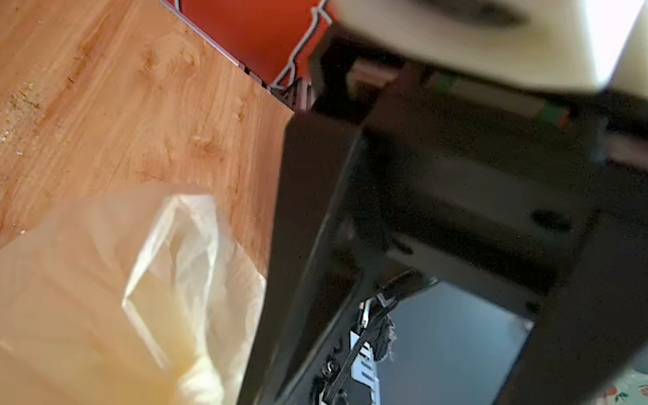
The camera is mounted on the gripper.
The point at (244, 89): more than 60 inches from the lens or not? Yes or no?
No.
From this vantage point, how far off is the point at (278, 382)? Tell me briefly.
From where the picture was taken, the point at (278, 382) is about 5.5 inches away.
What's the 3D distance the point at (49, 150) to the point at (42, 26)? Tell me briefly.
distance from the point at (49, 150) to the point at (42, 26) is roughly 4.9 inches
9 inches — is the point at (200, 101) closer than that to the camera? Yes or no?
No.
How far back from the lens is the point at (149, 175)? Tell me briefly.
The distance from the camera to the point at (149, 175) is 17.3 inches.
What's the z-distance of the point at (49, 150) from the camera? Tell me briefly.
Seen from the camera, the point at (49, 150) lies at a depth of 14.7 inches.
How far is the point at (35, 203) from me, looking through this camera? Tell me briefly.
From the viewpoint of this photo, the point at (35, 203) is 13.5 inches away.
